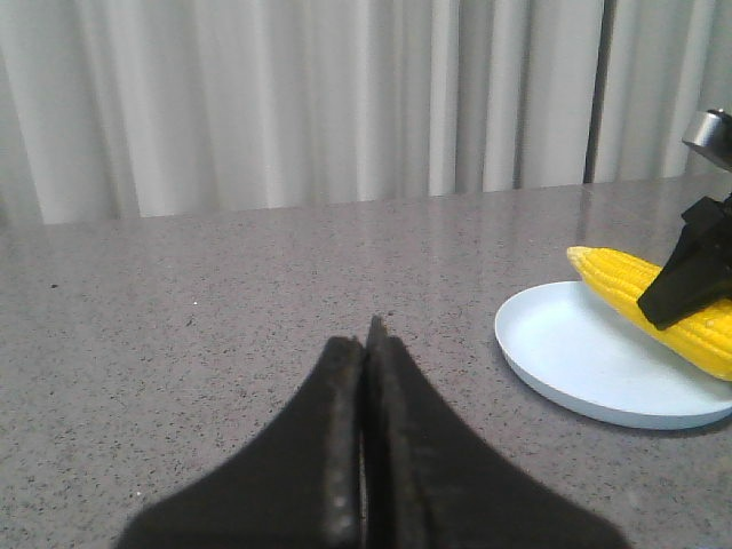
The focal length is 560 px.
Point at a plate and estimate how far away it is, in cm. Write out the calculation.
Position in the image: (575, 351)
Edges: (507, 301), (692, 427)
Size in pixels = √((692 − 507)² + (427 − 301)²) = 224 px
Real size ≈ 16.5 cm
Distance = focal length × real size / size in pixels = 560 × 16.5 / 224 = 41.2 cm
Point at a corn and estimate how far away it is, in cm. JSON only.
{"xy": [619, 275], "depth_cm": 44.5}
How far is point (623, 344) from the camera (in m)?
0.45
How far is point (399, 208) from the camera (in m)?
0.79
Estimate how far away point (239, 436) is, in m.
0.37
